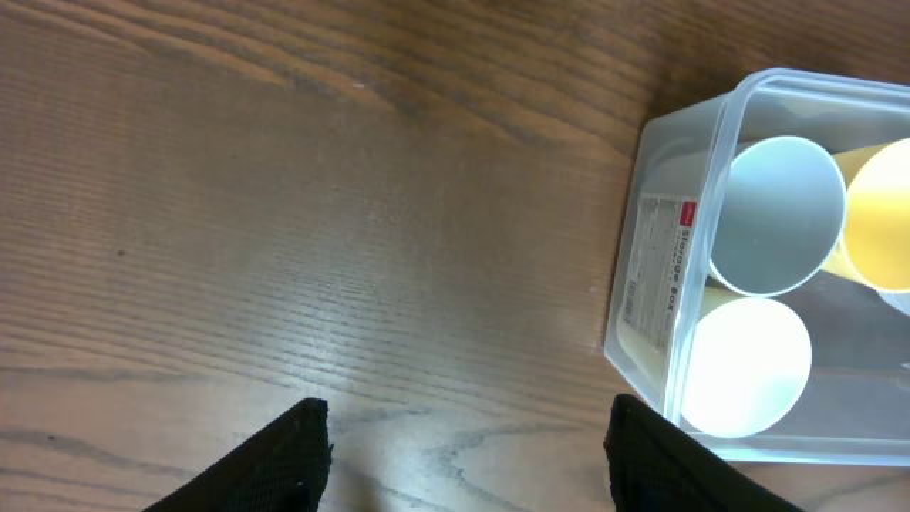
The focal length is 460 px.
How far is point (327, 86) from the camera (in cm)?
26.4
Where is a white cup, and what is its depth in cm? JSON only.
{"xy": [750, 361], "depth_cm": 23.1}
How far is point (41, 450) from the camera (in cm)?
27.6
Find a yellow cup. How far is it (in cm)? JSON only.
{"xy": [870, 258], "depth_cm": 23.7}
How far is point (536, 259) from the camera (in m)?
0.30
